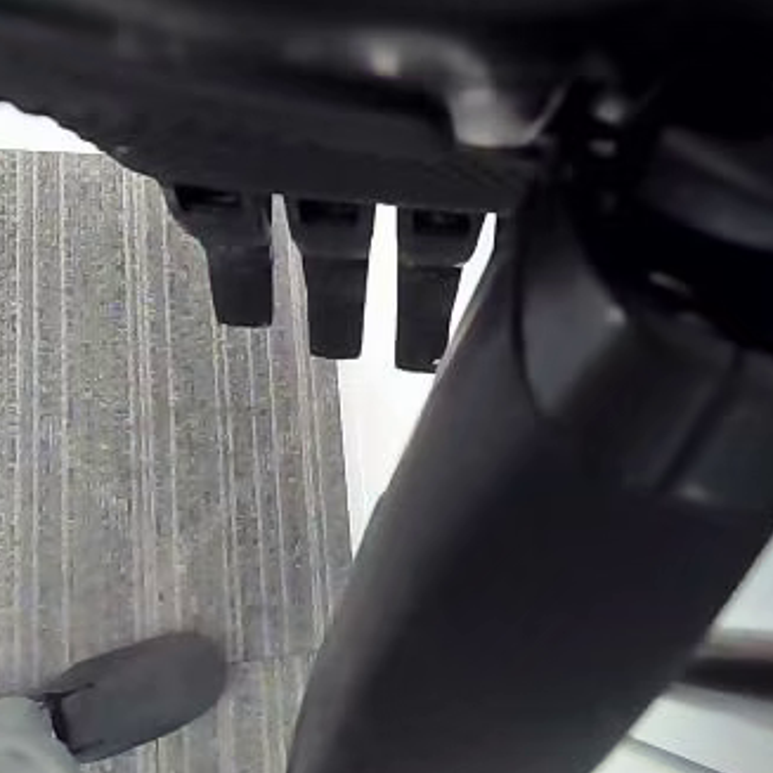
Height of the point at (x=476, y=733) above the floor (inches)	20.6
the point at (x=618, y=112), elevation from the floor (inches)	22.0
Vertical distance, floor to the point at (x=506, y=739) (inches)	20.6
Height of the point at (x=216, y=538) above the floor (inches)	0.0
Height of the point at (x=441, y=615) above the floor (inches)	21.0
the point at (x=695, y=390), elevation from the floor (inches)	21.9
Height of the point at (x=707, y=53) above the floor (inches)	22.2
